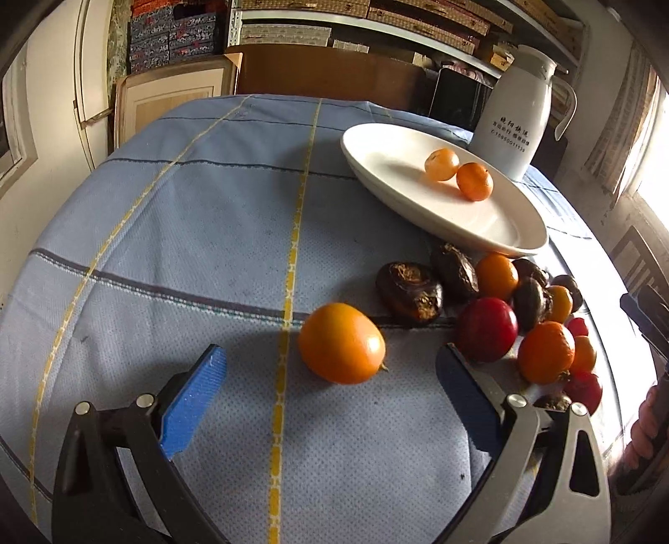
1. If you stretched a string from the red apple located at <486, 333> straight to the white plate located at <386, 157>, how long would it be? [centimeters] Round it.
Straight line: 24 centimeters.
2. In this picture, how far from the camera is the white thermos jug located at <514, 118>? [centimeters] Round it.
Approximately 32 centimeters.
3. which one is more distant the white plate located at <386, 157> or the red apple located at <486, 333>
The white plate is further.
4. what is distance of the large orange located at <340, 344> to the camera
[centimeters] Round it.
About 10 centimeters from the camera.
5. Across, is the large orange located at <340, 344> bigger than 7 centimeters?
Nope.
